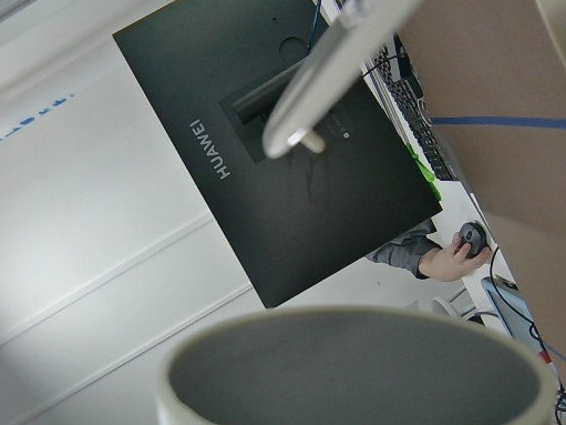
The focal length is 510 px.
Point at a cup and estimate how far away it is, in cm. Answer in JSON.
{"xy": [335, 408], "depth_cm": 15.1}
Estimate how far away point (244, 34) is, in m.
0.838
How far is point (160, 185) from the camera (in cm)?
253.9
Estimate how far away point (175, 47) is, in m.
0.839
